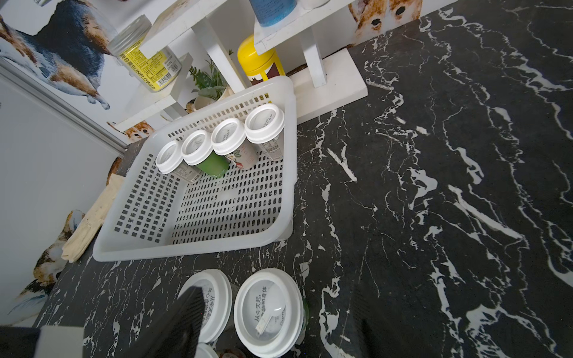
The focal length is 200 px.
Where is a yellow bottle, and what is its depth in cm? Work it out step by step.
Pixel: (261, 66)
Endpoints: (242, 68), (275, 51)
Size in pixels = sqrt((275 - 242)^2 + (68 - 51)^2) = 37 px
Real size: about 7.0 cm
Depth = focal length * real size / size in pixels = 200 * 7.0 / 37 = 37.8 cm
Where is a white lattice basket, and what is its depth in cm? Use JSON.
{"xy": [168, 217], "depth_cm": 42.6}
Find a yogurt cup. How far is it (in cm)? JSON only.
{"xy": [231, 144], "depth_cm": 34.2}
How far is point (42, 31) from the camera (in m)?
0.49
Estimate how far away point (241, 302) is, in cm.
20.6
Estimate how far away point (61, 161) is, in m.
0.64
